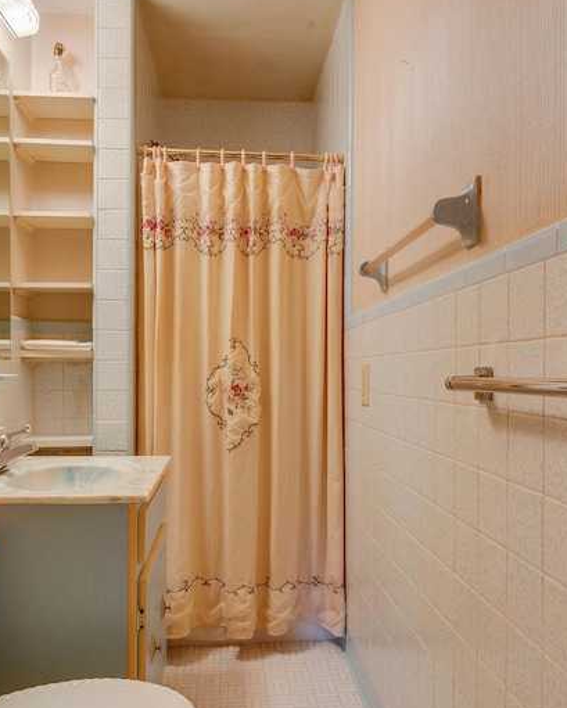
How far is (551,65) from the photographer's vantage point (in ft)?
2.64

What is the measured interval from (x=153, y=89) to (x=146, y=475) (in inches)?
73.7

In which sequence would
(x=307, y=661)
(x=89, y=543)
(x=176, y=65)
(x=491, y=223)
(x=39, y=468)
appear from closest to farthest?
(x=491, y=223), (x=89, y=543), (x=39, y=468), (x=307, y=661), (x=176, y=65)

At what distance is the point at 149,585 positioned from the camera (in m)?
1.49

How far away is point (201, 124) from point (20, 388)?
1.64 meters

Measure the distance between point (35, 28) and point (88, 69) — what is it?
0.40m

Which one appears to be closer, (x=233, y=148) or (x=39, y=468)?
(x=39, y=468)

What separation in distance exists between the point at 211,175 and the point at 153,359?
2.49 ft

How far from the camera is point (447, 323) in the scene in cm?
116

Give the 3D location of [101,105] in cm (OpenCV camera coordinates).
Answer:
(-69, -94, 211)

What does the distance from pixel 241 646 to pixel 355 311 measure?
1.39 metres

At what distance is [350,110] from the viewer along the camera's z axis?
2091 mm

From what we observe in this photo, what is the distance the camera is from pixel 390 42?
1618 mm

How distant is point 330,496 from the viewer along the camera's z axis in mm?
2184

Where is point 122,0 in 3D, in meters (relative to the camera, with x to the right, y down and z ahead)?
(-0.61, -1.35, 2.13)

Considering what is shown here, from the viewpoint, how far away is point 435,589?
119cm

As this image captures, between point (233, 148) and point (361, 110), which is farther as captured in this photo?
point (233, 148)

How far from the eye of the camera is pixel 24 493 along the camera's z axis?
132 centimetres

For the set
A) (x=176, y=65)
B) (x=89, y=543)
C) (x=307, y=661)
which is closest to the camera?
(x=89, y=543)

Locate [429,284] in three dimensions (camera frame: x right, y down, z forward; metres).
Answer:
(0.33, -0.15, 1.25)

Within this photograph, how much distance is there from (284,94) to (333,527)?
2126mm

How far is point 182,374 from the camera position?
2160 mm
